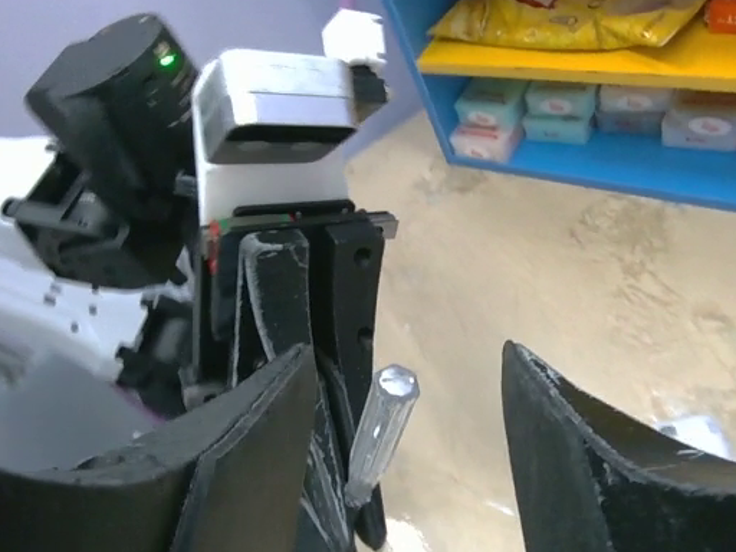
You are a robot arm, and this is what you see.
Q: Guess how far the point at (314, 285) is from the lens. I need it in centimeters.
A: 22.3 cm
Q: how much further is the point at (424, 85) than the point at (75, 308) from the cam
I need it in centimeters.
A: 14.9 cm
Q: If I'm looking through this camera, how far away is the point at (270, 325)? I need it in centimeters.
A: 20.0 cm
